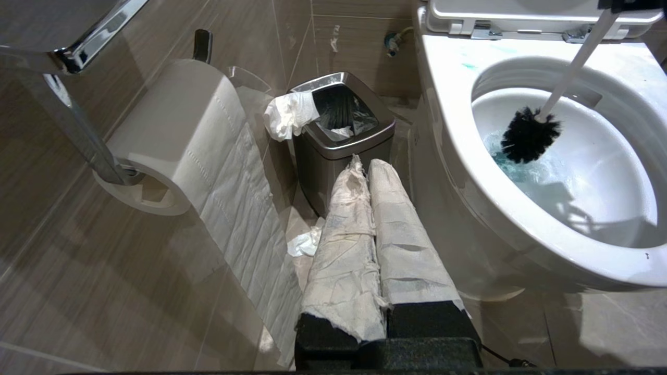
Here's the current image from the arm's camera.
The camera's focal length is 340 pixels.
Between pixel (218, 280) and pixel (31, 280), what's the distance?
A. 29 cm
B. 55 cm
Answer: A.
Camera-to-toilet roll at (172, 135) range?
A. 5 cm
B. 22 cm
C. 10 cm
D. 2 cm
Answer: B.
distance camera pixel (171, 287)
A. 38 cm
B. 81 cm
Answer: A.
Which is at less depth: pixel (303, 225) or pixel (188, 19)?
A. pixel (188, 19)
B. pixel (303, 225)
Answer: A.
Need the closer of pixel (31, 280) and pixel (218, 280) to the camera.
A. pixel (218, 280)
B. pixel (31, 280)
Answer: B.
